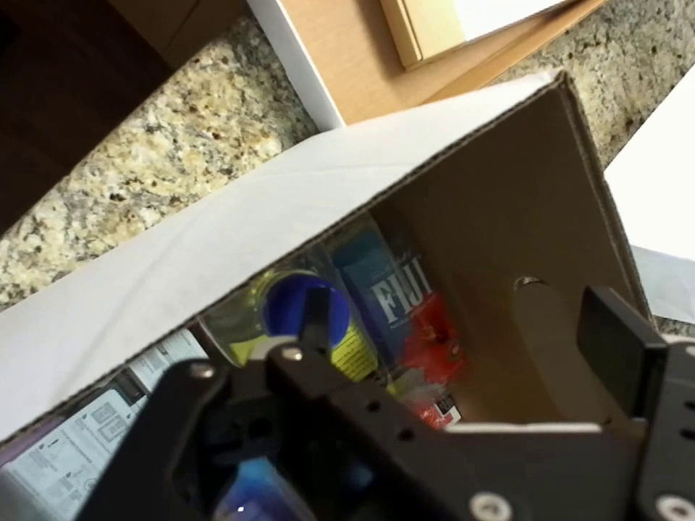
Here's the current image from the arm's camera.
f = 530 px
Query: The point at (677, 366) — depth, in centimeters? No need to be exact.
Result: 11 centimeters
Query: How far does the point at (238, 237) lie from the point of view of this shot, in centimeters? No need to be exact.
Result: 20 centimeters
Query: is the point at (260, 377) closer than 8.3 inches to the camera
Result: yes
